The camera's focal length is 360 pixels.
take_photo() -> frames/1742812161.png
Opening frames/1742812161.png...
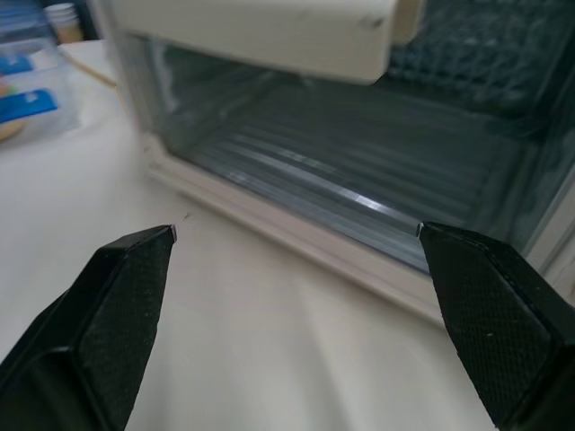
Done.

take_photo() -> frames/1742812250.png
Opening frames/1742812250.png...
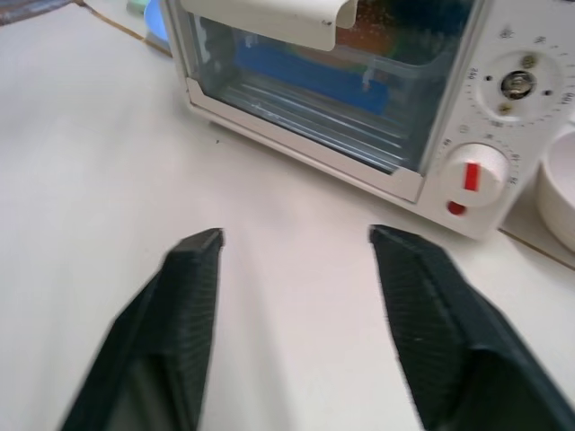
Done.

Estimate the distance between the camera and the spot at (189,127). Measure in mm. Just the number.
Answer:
411
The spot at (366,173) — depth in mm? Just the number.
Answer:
283
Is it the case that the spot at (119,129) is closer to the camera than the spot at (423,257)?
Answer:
Nope.
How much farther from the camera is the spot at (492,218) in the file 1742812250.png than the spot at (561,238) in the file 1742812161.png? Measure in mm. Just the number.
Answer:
108
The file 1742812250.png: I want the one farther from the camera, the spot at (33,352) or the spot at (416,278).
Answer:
spot at (33,352)
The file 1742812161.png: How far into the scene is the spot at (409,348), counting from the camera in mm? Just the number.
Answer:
188
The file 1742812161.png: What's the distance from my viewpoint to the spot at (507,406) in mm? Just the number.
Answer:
65
